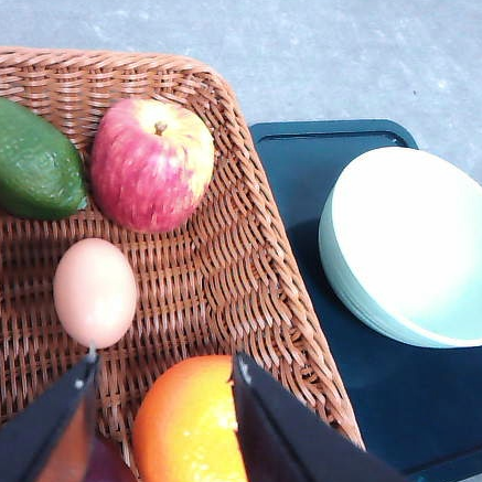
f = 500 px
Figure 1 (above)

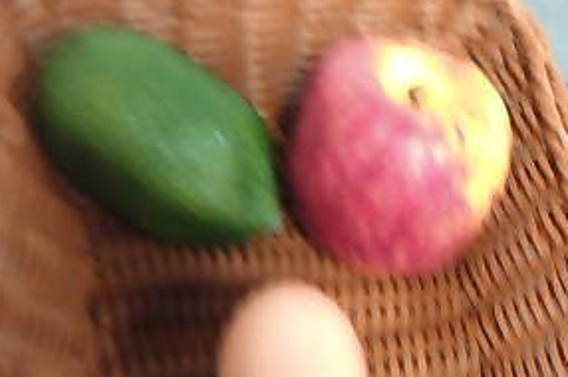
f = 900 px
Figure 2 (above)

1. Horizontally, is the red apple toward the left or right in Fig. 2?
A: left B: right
B
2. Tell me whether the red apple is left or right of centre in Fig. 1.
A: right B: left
B
